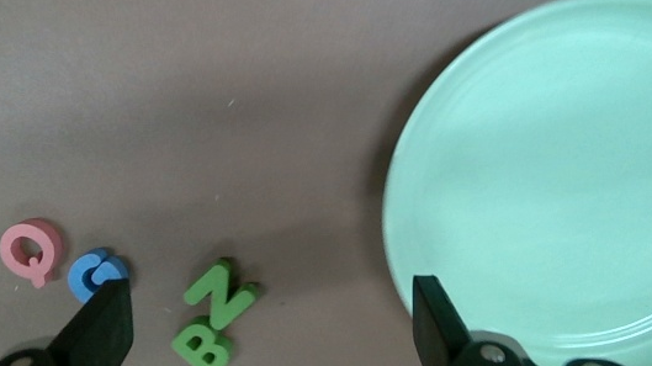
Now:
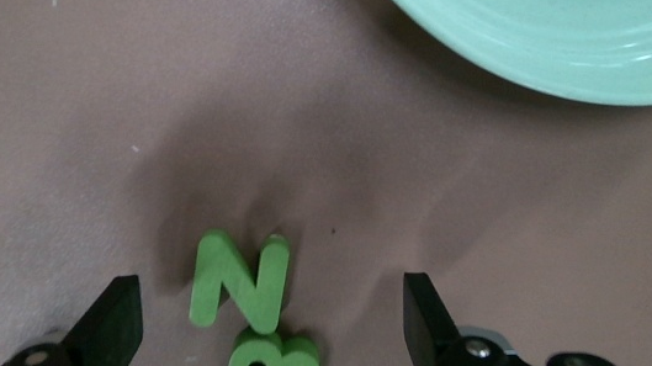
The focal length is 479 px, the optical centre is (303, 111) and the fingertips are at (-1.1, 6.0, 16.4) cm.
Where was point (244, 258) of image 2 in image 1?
[229, 286]
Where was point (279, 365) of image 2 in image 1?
[208, 346]
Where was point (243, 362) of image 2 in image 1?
[192, 333]
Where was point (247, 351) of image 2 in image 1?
[198, 329]
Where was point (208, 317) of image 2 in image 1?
[193, 300]
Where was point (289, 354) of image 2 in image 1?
[217, 344]
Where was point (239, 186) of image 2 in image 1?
[252, 250]
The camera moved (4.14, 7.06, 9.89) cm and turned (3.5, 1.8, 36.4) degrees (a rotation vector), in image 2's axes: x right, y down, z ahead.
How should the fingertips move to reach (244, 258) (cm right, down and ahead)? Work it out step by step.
Same point in image 1: (229, 286)
Lens distortion: small
Without the rotation = (229, 286) rotated by (-3.5, -1.8, -36.4) degrees = (343, 333)
Disparity in x = 343 - 244 = 99 px
Pixels from centre = 343 - 303 = 40 px
Depth = (focal length * move right - pixels from centre * move ahead) / disparity = (479 * 4.14 - 40 * 9.89) / 99 = (1983.06 - 395.6) / 99 = 1587.46 / 99 = 16.0 cm
Right of the camera = (x - centre x) * depth / focal length = (244 - 303) * 16.0 / 479 = -2.0 cm
Down from the camera = (y - centre y) * depth / focal length = (258 - 111) * 16.0 / 479 = 4.9 cm
From the fingertips = (right, down, depth) - fingertips = (-2.0, 4.9, 16.0) - (-1.1, 6.0, 16.4) = (-0.9, -1.1, -0.4) cm
If I closed now, would that point be between the fingertips? maybe
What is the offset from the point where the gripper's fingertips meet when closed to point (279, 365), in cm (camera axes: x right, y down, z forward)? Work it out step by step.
Same point in image 1: (208, 346)
Lens distortion: small
Without the rotation = (208, 346) rotated by (-3.5, -1.8, -36.4) degrees = (363, 398)
Disparity in x = 363 - 279 = 84 px
Pixels from centre = 363 - 303 = 60 px
Depth = (focal length * move right - pixels from centre * move ahead) / disparity = (479 * 4.14 - 60 * 9.89) / 84 = (1983.06 - 593.4) / 84 = 1389.66 / 84 = 16.5 cm
Right of the camera = (x - centre x) * depth / focal length = (279 - 303) * 16.5 / 479 = -0.8 cm
Down from the camera = (y - centre y) * depth / focal length = (365 - 111) * 16.5 / 479 = 8.7 cm
From the fingertips = (right, down, depth) - fingertips = (-0.8, 8.7, 16.5) - (-1.1, 6.0, 16.4) = (0.3, 2.7, 0.1) cm
If I closed now, would that point be between the fingertips? no
